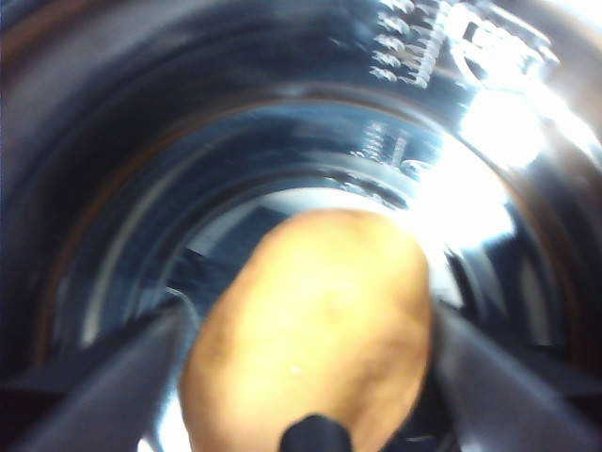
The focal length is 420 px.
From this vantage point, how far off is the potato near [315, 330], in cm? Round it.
Approximately 9 cm
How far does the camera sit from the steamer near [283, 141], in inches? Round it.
Approximately 6 in
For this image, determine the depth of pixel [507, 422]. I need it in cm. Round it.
Approximately 9 cm
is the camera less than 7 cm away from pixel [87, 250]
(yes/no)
No
